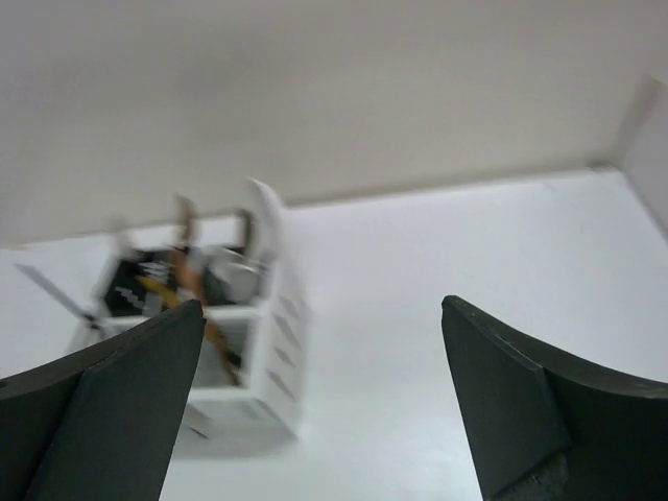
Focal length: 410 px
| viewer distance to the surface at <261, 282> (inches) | 17 |
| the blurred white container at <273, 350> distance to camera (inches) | 16 |
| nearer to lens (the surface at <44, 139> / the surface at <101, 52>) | surface at <101, 52> |
